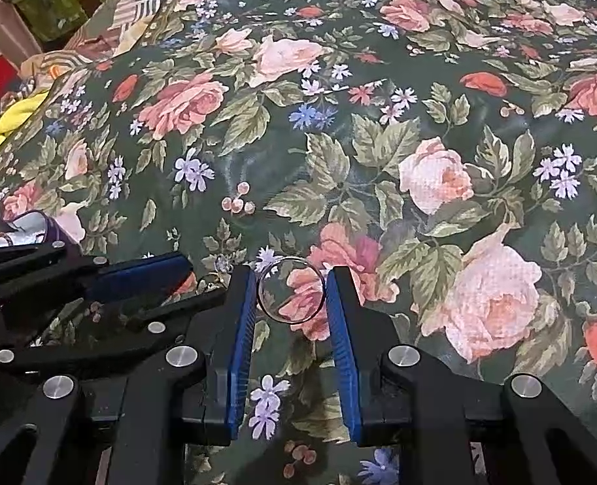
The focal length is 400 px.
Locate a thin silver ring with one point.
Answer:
(291, 291)

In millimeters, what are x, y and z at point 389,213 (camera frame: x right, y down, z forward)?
(41, -13, 180)

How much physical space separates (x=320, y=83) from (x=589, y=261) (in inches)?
6.92

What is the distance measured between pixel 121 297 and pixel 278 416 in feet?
0.305

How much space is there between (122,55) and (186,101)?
16.2 centimetres

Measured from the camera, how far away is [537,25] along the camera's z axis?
345 millimetres

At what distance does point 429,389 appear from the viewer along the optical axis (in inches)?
2.80

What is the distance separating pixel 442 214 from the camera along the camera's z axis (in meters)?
0.168

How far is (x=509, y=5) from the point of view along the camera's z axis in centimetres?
37.5

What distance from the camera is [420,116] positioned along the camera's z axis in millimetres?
183

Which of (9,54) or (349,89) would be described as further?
(9,54)

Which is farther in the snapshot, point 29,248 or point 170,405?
point 29,248

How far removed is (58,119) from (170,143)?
0.188m

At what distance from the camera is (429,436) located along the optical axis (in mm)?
60

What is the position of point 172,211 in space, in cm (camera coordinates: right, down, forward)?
(-7.1, -1.7, 22.2)

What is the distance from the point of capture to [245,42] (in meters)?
0.267

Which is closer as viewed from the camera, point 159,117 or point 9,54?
point 159,117

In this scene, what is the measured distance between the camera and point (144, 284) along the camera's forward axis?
191 millimetres
